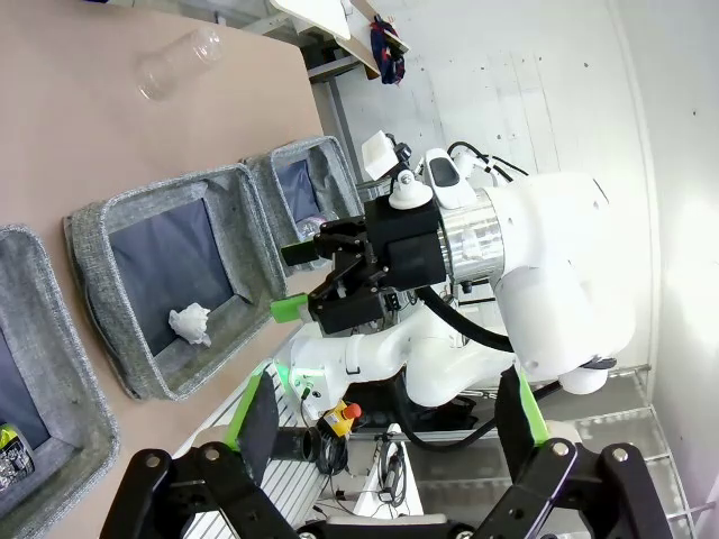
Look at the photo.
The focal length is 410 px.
Which is the closer of the two, the spot at pixel (x=306, y=328) or the spot at pixel (x=76, y=152)? Answer: spot at pixel (x=76, y=152)
I need to know which is nearer the camera, the bench near (x=66, y=122) or the spot at pixel (x=517, y=164). Answer: bench near (x=66, y=122)
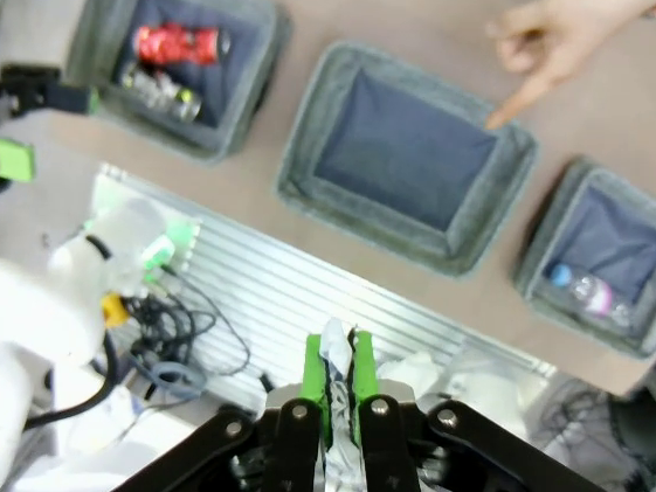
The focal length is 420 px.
Which is the closer of the two, the spot at pixel (x=15, y=297) or the crumpled white paper wad near (x=337, y=353)? Answer: crumpled white paper wad near (x=337, y=353)
I need to know which is nearer the camera, the spot at pixel (x=654, y=389) or the spot at pixel (x=391, y=486). Answer: spot at pixel (x=391, y=486)
